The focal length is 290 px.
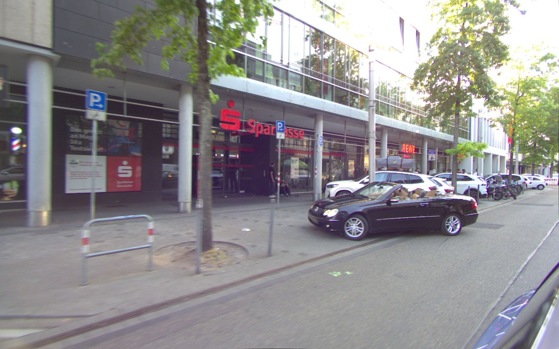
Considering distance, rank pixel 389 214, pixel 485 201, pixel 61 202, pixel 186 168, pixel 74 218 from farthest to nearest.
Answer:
1. pixel 485 201
2. pixel 186 168
3. pixel 61 202
4. pixel 74 218
5. pixel 389 214

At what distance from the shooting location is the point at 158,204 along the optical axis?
35.2 ft

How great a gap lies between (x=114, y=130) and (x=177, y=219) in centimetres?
471

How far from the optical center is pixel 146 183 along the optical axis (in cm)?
1121

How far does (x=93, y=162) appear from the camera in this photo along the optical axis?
1004 centimetres

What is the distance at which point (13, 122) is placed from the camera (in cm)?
877

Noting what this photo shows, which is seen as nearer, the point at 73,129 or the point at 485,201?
the point at 73,129

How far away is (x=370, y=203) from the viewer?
22.5ft

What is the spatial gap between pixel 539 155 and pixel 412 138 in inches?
854

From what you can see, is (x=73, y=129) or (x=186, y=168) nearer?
(x=73, y=129)

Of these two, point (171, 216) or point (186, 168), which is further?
point (186, 168)

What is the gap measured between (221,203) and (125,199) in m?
3.49

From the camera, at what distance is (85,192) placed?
32.4 feet

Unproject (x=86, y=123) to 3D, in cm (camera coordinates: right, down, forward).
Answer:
(-648, -156, 988)

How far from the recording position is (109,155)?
34.1ft

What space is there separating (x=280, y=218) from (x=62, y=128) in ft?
25.0

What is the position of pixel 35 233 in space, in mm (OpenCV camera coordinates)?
(-5091, 1274, 6115)

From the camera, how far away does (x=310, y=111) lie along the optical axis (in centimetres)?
1381

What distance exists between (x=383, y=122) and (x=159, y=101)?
1199cm

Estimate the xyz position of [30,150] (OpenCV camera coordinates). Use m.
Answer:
(-5.66, -0.46, 6.67)

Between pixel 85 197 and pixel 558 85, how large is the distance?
4365cm

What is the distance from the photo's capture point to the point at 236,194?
1559 cm

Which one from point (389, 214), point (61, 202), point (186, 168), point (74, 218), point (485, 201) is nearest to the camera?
point (389, 214)
